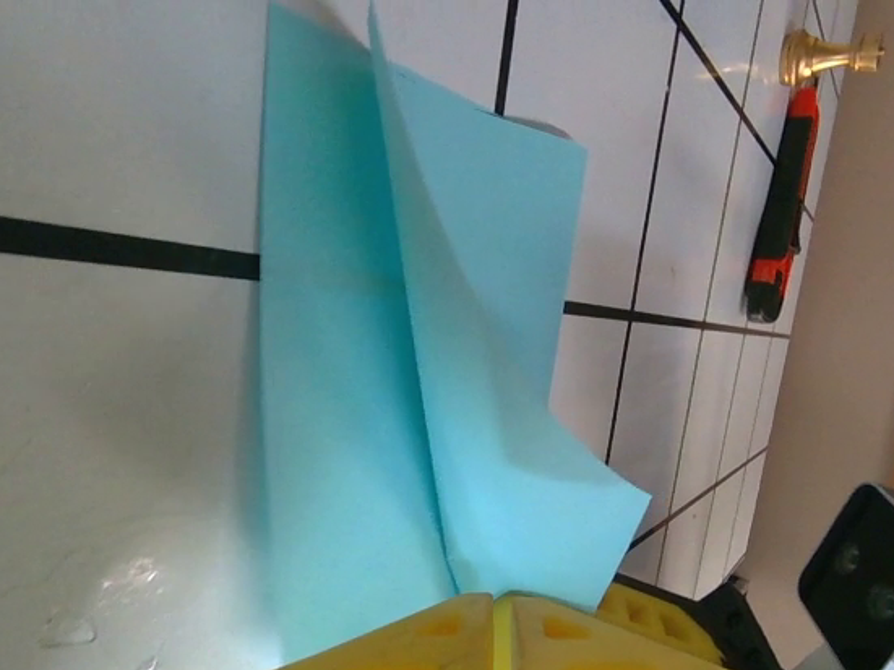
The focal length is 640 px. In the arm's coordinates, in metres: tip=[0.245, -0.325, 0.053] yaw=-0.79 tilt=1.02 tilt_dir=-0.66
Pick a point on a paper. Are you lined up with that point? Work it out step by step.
Paper: at (425, 479)
Where the gripper would land if it went straight down: (301, 542)
Error right in the image ≈ 0.033 m
Error up in the image ≈ -0.002 m
Image right, in the arm's axes = (cos(yaw), sin(yaw)) = (cos(-0.79), sin(-0.79)) = (0.704, -0.710)
Image up, in the arm's axes = (-sin(yaw), cos(yaw)) = (0.710, 0.704)
Move = error right · image right + error up · image up = 0.033 · (0.704, -0.710) + (-0.002) · (0.710, 0.704) = (0.022, -0.025) m
Target = tip + move = (0.245, -0.325) + (0.022, -0.025) = (0.267, -0.350) m
Distance to move = √(0.022² + (-0.025)²) = 0.033 m
Lined up (within 0.02 m)? 0.033 ≥ 0.02, so no
